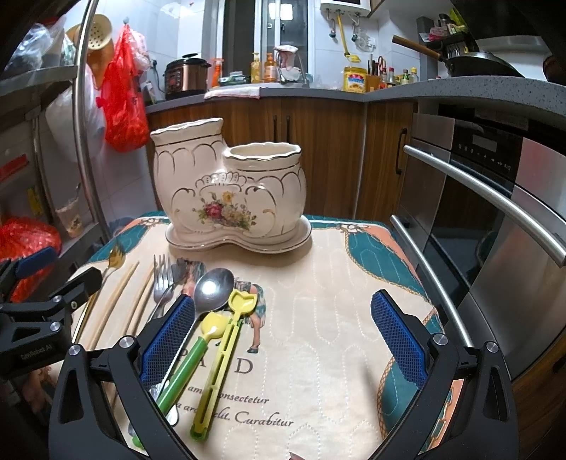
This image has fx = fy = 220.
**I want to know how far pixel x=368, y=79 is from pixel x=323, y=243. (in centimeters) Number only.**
134.2

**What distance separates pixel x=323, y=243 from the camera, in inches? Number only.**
10.7

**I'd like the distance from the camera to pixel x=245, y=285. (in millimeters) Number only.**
211

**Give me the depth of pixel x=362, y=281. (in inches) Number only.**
8.4

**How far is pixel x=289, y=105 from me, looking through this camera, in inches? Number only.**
34.9

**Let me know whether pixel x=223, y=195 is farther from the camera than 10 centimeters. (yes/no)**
Yes

